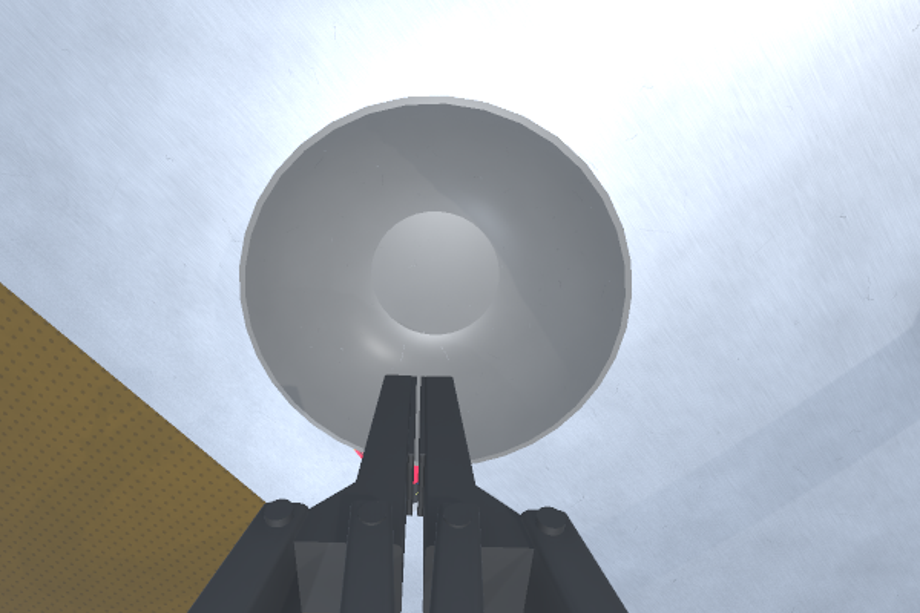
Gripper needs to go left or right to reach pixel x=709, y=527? Right
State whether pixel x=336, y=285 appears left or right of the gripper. Left
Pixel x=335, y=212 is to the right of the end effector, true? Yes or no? No
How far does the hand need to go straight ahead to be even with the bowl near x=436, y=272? Approximately 0.164 metres
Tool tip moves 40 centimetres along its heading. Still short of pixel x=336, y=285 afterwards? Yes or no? No
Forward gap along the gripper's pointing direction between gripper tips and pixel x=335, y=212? Approximately 0.149 metres
